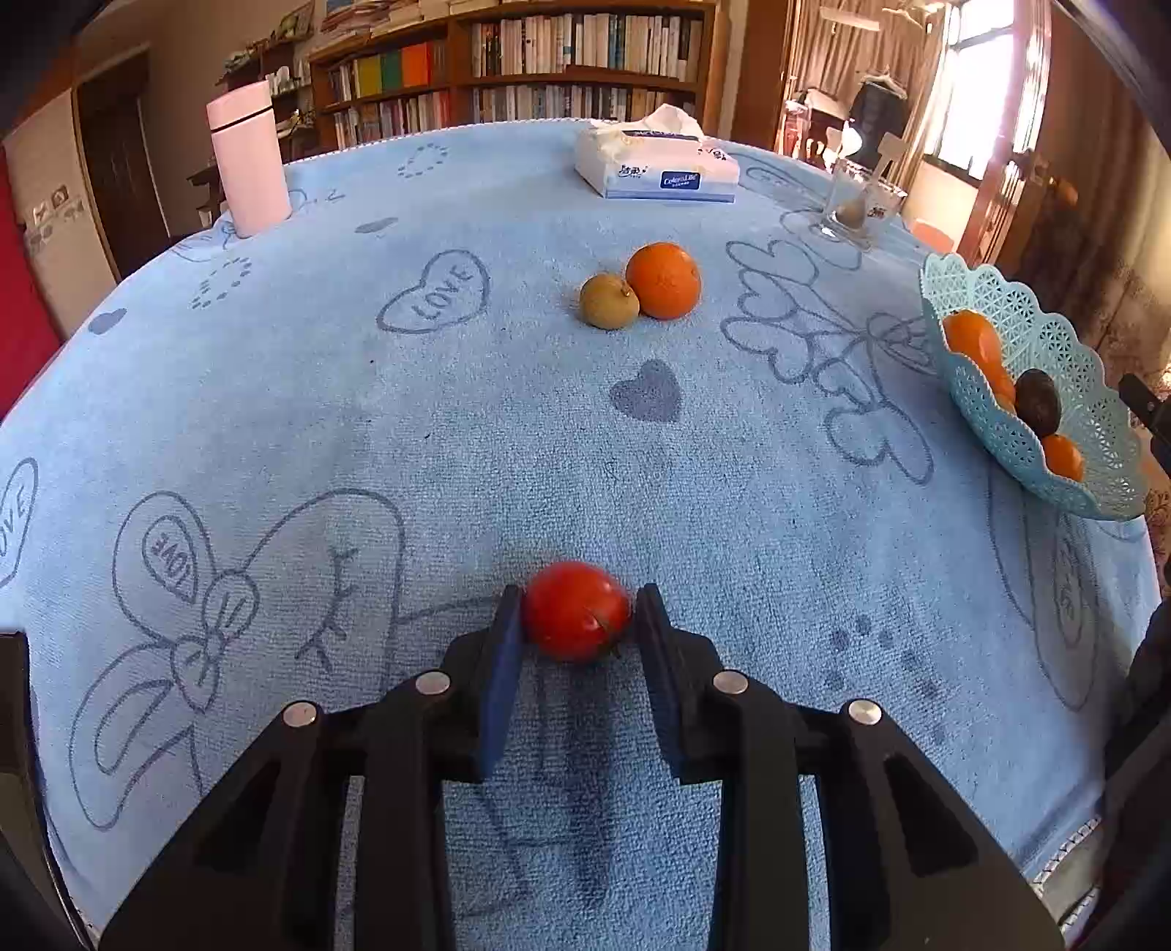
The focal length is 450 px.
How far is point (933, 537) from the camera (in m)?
0.145
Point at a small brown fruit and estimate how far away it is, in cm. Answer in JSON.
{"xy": [610, 301], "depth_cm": 19.2}
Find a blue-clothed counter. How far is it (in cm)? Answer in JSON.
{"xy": [440, 440], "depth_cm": 16.1}
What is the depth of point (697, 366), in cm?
19.3
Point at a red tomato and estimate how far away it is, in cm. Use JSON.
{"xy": [577, 613], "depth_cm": 10.7}
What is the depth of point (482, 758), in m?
0.066
